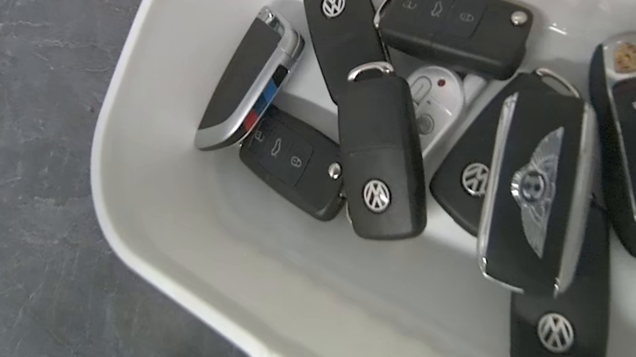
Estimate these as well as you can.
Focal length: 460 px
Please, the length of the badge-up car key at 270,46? Approx. 2.8 inches
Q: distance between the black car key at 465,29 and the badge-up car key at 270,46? Approx. 3.8 inches
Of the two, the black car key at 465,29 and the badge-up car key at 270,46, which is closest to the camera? The black car key
